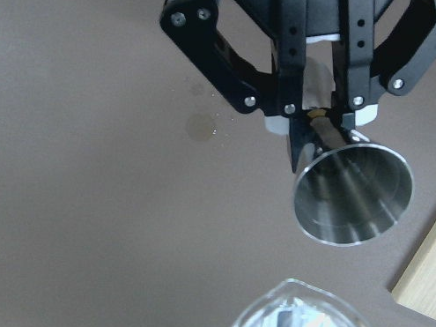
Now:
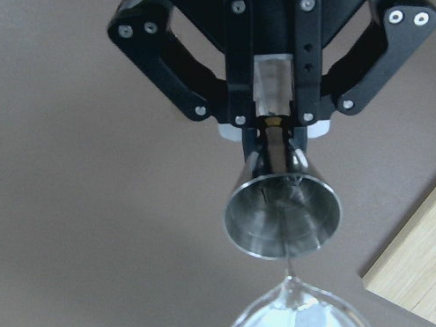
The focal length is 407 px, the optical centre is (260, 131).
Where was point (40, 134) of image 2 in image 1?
[52, 166]
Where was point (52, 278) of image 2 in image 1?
[66, 320]
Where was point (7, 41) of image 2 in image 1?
[17, 73]
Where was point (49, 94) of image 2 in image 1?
[60, 124]
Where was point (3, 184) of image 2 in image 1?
[13, 222]
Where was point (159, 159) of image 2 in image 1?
[175, 182]
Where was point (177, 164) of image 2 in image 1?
[193, 186]
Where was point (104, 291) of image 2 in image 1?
out of view
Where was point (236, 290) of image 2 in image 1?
hidden
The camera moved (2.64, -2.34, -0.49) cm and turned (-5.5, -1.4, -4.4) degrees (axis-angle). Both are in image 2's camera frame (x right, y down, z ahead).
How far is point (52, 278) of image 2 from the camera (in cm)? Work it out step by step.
In image 1: (66, 320)
Lens distortion: small
Without the rotation = (66, 320) rotated by (5.5, 1.4, 4.4) degrees = (73, 259)
Disparity in x = 73 − 52 = 21 px
Pixels from centre = 73 − 260 = -187 px
Depth = (focal length × move right − pixels from centre × move ahead) ÷ disparity = (407 × 2.64 − (-187) × (-0.49)) ÷ 21 = (1074.48 − 91.63) ÷ 21 = 982.85 ÷ 21 = 46.8 cm
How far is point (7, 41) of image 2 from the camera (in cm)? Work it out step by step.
In image 1: (17, 73)
Lens distortion: small
Without the rotation = (17, 73) rotated by (5.5, 1.4, 4.4) degrees = (32, 15)
Disparity in y = 15 − 41 = -26 px
Pixels from centre = 15 − 131 = -116 px
Depth = (focal length × move down − pixels from centre × move ahead) ÷ disparity = (407 × (-2.34) − (-116) × (-0.49)) ÷ (-26) = (-952.38 − 56.84) ÷ (-26) = -1009.22 ÷ (-26) = 38.8 cm
